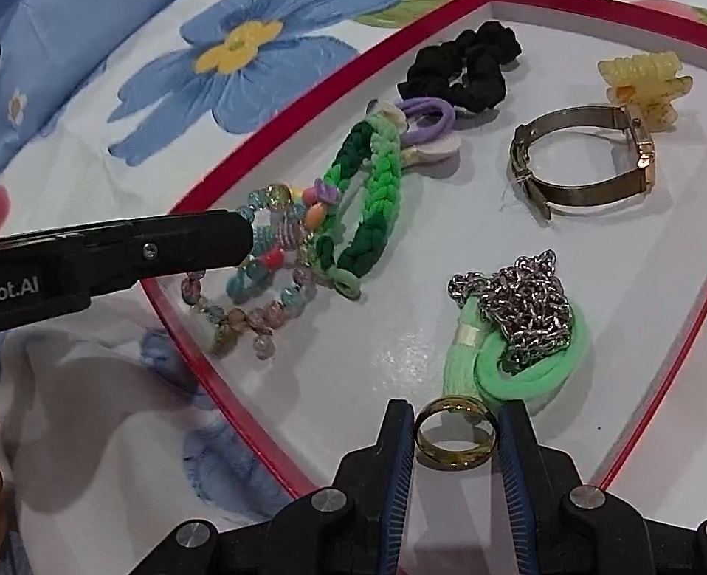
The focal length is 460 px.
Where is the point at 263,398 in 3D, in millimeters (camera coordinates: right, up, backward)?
(-34, -40, -164)

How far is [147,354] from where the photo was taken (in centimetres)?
18.4

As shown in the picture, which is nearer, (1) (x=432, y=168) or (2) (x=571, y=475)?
(2) (x=571, y=475)

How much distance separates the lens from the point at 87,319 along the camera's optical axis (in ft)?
0.62

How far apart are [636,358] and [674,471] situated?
3.8 centimetres

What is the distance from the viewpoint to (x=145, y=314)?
0.21 m

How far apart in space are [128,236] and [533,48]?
9.30 inches

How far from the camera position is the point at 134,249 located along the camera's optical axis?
0.416 ft

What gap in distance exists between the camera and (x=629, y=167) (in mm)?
159

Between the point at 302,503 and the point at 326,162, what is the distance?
0.589 ft

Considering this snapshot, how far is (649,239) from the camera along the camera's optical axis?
13.9 centimetres

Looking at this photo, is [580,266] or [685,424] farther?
[580,266]

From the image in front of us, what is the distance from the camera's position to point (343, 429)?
14.6 cm

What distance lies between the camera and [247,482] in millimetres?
140

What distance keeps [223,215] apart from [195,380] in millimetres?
69

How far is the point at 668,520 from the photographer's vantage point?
0.299 feet

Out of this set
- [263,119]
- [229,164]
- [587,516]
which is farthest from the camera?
[263,119]

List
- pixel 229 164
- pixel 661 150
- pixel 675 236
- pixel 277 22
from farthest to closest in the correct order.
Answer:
pixel 277 22 → pixel 229 164 → pixel 661 150 → pixel 675 236

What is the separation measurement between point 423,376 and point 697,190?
133 millimetres

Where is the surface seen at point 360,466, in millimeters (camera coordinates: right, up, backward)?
(0, -39, -93)

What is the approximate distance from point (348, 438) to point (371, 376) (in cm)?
2.3

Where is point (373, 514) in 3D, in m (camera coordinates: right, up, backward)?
(0.002, -0.042, -0.078)

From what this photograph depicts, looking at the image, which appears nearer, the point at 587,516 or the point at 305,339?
the point at 587,516
